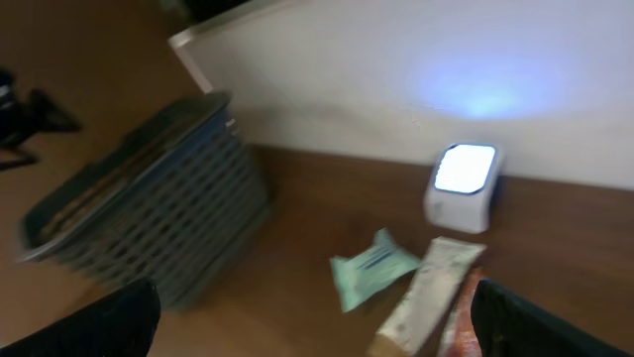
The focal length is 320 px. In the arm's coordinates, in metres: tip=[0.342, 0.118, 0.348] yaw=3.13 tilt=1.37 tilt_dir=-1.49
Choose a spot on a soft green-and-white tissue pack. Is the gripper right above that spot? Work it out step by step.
Soft green-and-white tissue pack: at (367, 272)
Spot straight below the gripper: below the picture
Gap right in the picture: about -0.060 m
Gap up in the picture: about 0.242 m
Picture right, in the arm's axes = (cos(yaw), sin(yaw)) = (cos(3.13), sin(3.13)) = (-1.000, 0.012)
Picture up, in the arm's axes = (-sin(yaw), cos(yaw)) = (-0.012, -1.000)
Move = gap right * picture right + gap up * picture up = -0.060 * (-1.000, 0.012) + 0.242 * (-0.012, -1.000) = (0.057, -0.243) m
Goal = tip + move = (0.342, 0.118) + (0.057, -0.243) = (0.399, -0.125) m
Distance to move = sqrt(0.057^2 + (-0.243)^2) = 0.250 m
Lined up (within 0.02 m)? 0.250 >= 0.02, so no
